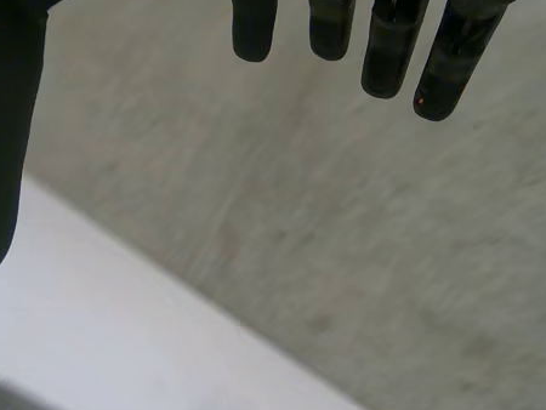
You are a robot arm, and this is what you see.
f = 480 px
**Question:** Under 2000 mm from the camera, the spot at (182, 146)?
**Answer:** yes

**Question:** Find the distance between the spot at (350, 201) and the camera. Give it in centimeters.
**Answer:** It's 67.2 cm away.

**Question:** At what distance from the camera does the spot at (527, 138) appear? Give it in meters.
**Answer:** Around 0.608 m.

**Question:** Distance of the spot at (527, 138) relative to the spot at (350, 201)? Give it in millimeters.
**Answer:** Roughly 226 mm.

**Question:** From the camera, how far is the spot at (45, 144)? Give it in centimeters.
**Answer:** That's 82.5 cm.

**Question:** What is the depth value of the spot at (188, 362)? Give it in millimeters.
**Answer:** Close to 572 mm.

